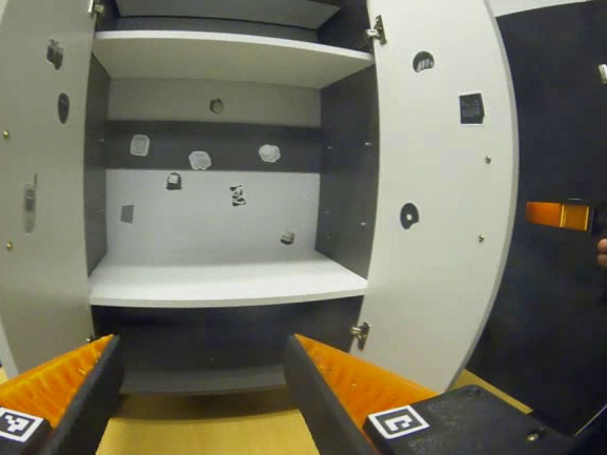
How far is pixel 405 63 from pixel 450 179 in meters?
0.210

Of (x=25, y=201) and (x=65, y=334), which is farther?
(x=65, y=334)

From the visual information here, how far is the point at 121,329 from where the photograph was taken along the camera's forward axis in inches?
24.16

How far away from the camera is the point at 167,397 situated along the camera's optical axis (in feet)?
1.883

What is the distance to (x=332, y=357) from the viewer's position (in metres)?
0.131

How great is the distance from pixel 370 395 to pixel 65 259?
363 millimetres

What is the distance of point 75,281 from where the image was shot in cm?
35.0

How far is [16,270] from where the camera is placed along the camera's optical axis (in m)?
0.192

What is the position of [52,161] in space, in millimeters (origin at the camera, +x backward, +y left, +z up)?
(-262, 249, 73)

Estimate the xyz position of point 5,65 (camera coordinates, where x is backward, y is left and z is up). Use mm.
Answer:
(-141, 204, 132)

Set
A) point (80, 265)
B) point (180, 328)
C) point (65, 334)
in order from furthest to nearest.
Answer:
point (180, 328) → point (80, 265) → point (65, 334)

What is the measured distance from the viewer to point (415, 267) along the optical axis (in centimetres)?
45.4

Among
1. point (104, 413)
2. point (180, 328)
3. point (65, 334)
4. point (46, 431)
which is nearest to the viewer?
point (46, 431)

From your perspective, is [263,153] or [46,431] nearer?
[46,431]

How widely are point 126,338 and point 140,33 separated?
25.49 inches

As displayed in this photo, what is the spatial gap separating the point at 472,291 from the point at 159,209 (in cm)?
60.8

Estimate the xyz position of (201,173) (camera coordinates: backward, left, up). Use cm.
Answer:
(-68.6, 21.6, 13.0)

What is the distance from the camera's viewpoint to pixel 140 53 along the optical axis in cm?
43.7

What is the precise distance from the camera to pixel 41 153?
23.3cm

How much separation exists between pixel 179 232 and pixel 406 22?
641mm

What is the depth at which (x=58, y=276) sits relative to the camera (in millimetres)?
288

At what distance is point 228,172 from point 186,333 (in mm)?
411

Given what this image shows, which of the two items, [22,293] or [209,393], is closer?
[22,293]
